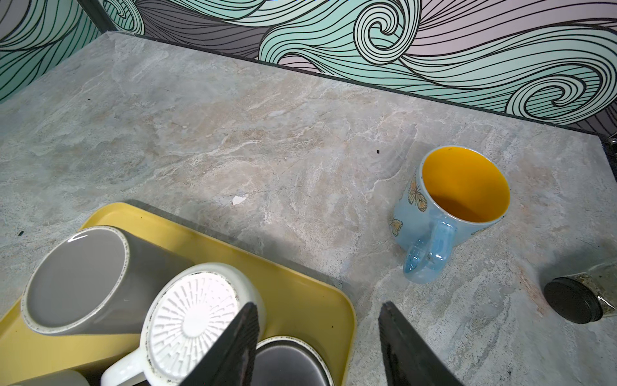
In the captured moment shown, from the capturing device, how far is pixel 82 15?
1.814 ft

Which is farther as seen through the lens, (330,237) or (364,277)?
(330,237)

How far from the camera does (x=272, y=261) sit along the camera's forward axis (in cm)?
27.2

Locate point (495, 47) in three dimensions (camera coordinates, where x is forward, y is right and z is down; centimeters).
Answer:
(37.5, 30.8, -23.0)

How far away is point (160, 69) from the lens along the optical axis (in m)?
0.487

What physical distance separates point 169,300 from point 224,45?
558mm

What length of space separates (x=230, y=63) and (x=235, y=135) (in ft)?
0.709

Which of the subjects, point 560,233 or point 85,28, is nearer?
point 560,233

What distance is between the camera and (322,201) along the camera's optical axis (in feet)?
1.076

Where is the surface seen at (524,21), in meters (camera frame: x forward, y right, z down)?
(0.339, 0.324, -0.248)

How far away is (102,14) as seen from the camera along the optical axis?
0.570m

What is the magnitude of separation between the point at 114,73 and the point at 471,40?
724 millimetres

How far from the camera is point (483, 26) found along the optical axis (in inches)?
14.18

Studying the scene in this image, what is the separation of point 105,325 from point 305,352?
0.153m

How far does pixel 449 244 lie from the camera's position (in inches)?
7.57

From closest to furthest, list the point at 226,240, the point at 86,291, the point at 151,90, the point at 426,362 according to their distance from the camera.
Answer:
the point at 426,362, the point at 86,291, the point at 226,240, the point at 151,90

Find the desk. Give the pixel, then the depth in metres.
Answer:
[233, 133], 0.396 metres

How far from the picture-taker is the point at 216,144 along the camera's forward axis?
38.2 centimetres
